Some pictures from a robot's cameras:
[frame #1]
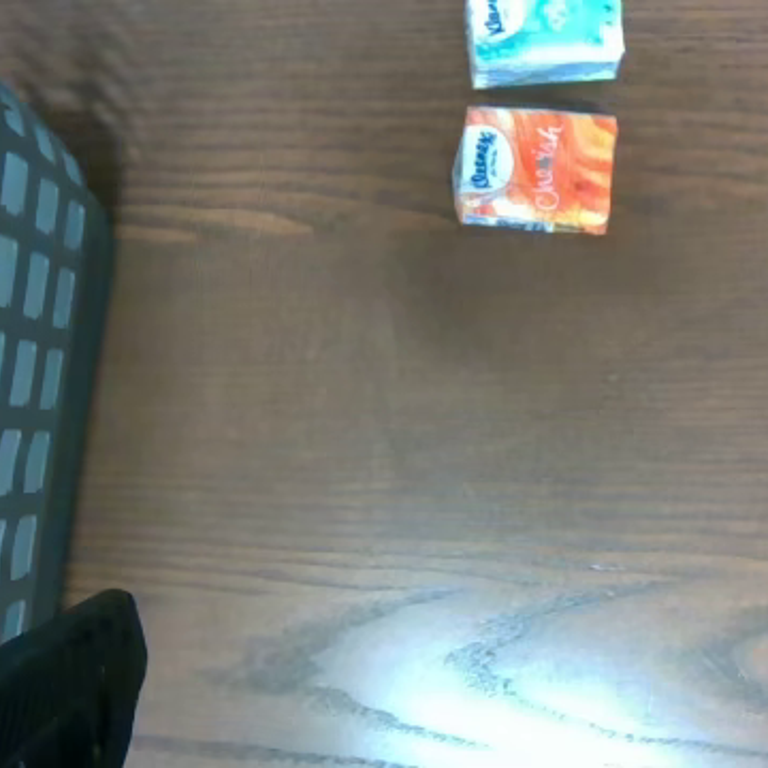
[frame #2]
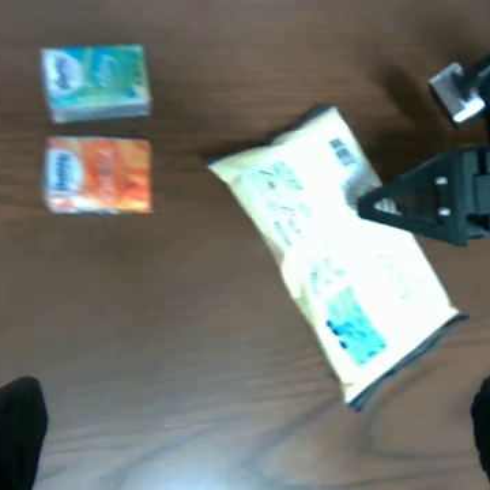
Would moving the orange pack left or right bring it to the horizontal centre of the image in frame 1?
left
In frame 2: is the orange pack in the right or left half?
left
